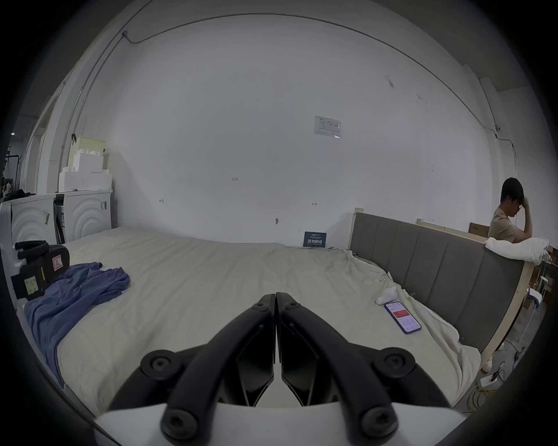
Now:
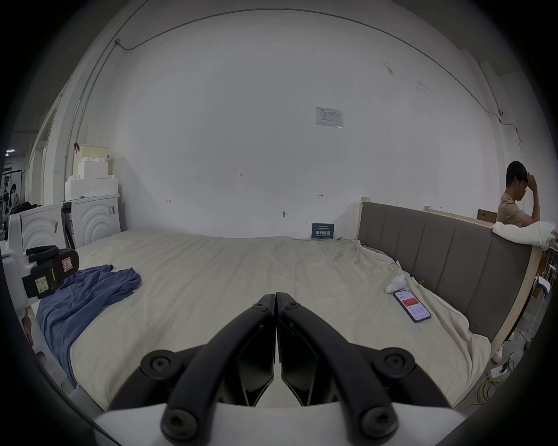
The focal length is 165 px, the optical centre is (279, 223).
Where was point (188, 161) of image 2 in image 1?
[184, 161]
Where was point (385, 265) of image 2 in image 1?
[376, 276]
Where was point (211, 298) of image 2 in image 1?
[201, 304]
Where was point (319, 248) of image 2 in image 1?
[311, 257]
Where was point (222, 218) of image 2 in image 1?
[215, 222]
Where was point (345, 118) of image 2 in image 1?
[343, 128]
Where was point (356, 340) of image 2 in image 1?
hidden
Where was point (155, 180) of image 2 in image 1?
[150, 179]
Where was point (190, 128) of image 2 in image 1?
[188, 128]
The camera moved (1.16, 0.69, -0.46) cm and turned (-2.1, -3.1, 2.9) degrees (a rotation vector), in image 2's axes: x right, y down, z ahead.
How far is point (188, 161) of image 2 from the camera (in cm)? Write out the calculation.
In image 1: (184, 161)
Lens distortion: too large to triangulate
Depth by eye ≈ 114.3 cm
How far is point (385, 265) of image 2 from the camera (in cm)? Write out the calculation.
In image 1: (376, 276)
Lens distortion: too large to triangulate
Depth by eye ≈ 67.5 cm
